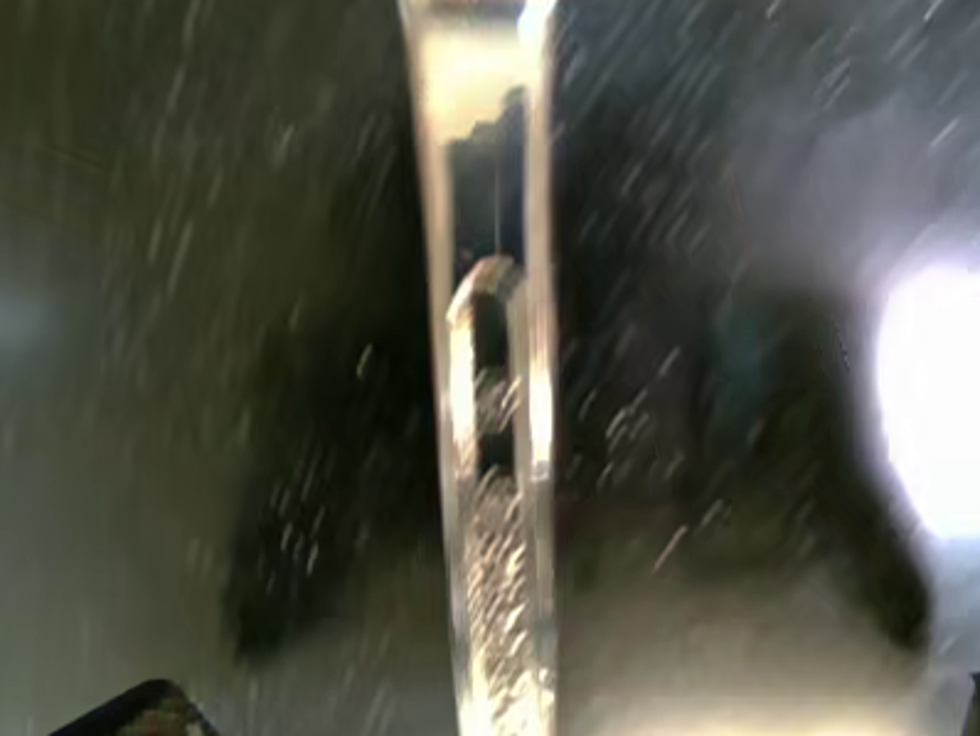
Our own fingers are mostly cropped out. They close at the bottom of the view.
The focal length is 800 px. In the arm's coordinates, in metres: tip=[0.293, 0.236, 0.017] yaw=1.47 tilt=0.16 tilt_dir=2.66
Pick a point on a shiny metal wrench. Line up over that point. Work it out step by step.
Shiny metal wrench: at (481, 483)
Spot straight below the gripper: (559, 677)
Error right in the image ≈ -0.009 m
Error up in the image ≈ 0.028 m
Image right, in the arm's axes = (cos(yaw), sin(yaw)) = (cos(1.47), sin(1.47)) = (0.101, 0.995)
Image up, in the arm's axes = (-sin(yaw), cos(yaw)) = (-0.995, 0.101)
Move = error right × image right + error up × image up = -0.009 × (0.101, 0.995) + 0.028 × (-0.995, 0.101) = (-0.029, -0.006) m
Target = tip + move = (0.293, 0.236) + (-0.029, -0.006) = (0.264, 0.230) m
Length of the move = √((-0.029)² + (-0.006)²) = 0.030 m
Lined up before the move (within 0.02 m)? 0.030 ≥ 0.02, so no
